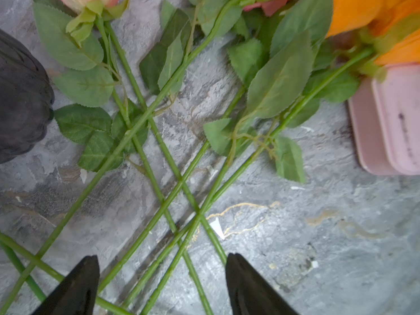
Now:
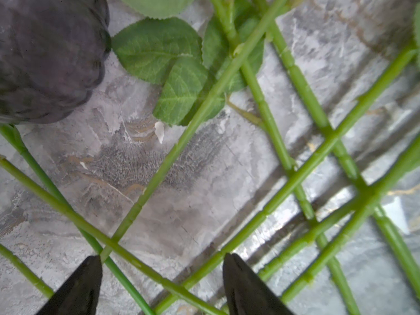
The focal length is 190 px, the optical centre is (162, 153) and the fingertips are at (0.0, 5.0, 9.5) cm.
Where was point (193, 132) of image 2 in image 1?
[102, 176]
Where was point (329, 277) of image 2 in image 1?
[188, 273]
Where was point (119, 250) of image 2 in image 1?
[42, 265]
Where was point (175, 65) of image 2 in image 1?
[93, 136]
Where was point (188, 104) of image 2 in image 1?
[100, 159]
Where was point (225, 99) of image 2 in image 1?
[124, 157]
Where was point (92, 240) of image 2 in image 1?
[16, 265]
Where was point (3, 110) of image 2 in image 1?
out of view
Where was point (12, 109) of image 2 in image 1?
out of view
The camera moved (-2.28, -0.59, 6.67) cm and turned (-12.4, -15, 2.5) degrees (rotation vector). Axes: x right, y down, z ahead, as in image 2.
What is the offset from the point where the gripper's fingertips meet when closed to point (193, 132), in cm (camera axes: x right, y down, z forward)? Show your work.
In image 1: (102, 176)
Lens distortion: small
With the camera's turn undone = (102, 176) rotated by (12.4, 15, -2.5) degrees = (154, 136)
Shift in x = 154 − 193 = -39 px
Pixels from centre = 154 − 162 = -8 px
Depth = (focal length × move right − pixels from centre × move ahead) / shift = (190 × (-2.28) − (-8) × 6.67) / (-39) = (-433.2 − (-53.36)) / (-39) = -379.84 / (-39) = 9.7 cm
Right of the camera = (x − centre x) × depth / focal length = (193 − 162) × 9.7 / 190 = 1.6 cm
Down from the camera = (y − centre y) × depth / focal length = (132 − 153) × 9.7 / 190 = -1.1 cm
Offset = (right, down, depth) − fingertips = (1.6, -1.1, 9.7) − (0.0, 5.0, 9.5) = (1.6, -6.1, 0.2) cm
Between the fingers? no
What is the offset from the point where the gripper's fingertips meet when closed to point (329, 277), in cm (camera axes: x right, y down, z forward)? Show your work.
In image 1: (188, 273)
Lens distortion: small
With the camera's turn undone = (188, 273) rotated by (12.4, 15, -2.5) degrees = (241, 226)
Shift in x = 241 − 329 = -88 px
Pixels from centre = 241 − 162 = 79 px
Depth = (focal length × move right − pixels from centre × move ahead) / shift = (190 × (-2.28) − 79 × 6.67) / (-88) = (-433.2 − 526.93) / (-88) = -960.13 / (-88) = 10.9 cm
Right of the camera ≈ 9.6 cm
Down from the camera ≈ 6.7 cm
Offset = (right, down, depth) − fingertips = (9.6, 6.7, 10.9) − (0.0, 5.0, 9.5) = (9.6, 1.7, 1.4) cm
Between the fingers? no
